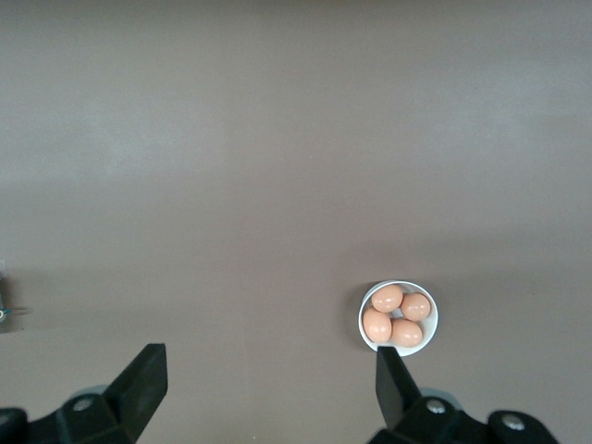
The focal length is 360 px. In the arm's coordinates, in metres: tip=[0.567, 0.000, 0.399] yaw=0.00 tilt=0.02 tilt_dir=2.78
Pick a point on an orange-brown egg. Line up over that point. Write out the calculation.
Orange-brown egg: at (405, 335)
Spot straight below the gripper: (292, 234)
Offset right in the image: about 0.162 m
Offset up in the image: about -0.139 m
Image right, in the arm's axes = (cos(yaw), sin(yaw)) = (cos(0.00), sin(0.00)) = (1.000, 0.000)
Image up, in the arm's axes = (-sin(yaw), cos(yaw)) = (0.000, 1.000)
Move = offset right * image right + offset up * image up = 0.162 * (1.000, 0.000) + (-0.139) * (0.000, 1.000) = (0.162, -0.139) m
Target = tip + move = (0.567, 0.000) + (0.162, -0.139) = (0.729, -0.139) m
Distance to move = sqrt(0.162^2 + (-0.139)^2) = 0.213 m
Already lined up (within 0.02 m)? 0.213 >= 0.02, so no
